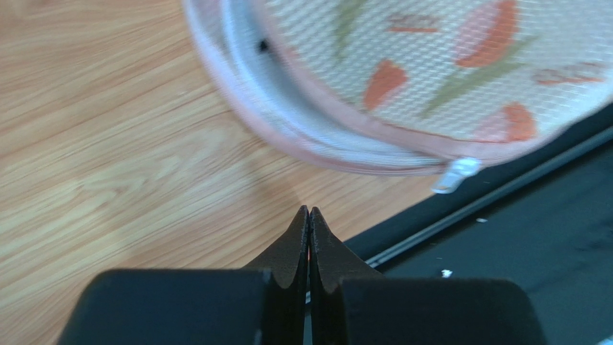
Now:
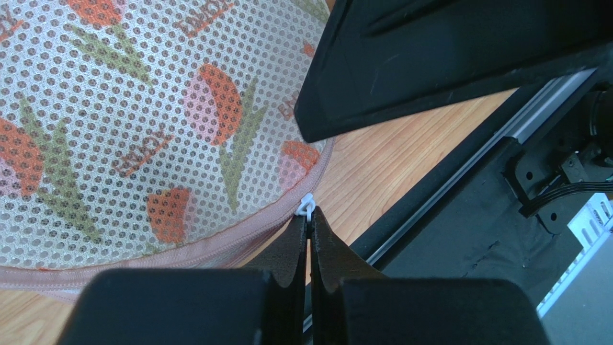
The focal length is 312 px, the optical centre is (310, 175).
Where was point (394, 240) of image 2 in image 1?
[526, 180]
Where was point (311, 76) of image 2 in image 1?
moved
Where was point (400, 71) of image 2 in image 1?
moved
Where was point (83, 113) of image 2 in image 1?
out of view
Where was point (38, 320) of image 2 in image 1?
[175, 155]
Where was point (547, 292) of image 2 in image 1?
out of view
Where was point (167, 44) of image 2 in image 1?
out of view
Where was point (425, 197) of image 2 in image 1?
[575, 141]
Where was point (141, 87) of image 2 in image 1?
out of view
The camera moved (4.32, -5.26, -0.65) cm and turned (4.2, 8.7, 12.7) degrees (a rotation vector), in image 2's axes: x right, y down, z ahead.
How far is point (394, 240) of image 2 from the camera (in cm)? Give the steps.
Match in image 1: (526, 180)
Lens distortion: small
With the camera's turn undone = (526, 180) rotated by (-4.2, -8.7, -12.7) degrees = (461, 163)
Disparity in y = 163 - 240 = -77 px
Pixels from centre = 163 - 175 = -12 px
Depth = (focal length * move down - pixels from centre * move ahead) / disparity = (312 * (-5.26) - (-12) * (-0.65)) / (-77) = (-1641.12 - 7.8) / (-77) = -1648.92 / (-77) = 21.4 cm
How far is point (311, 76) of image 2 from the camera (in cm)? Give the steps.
Match in image 1: it moved, so can't triangulate
Depth by eye ~ 9.2 cm
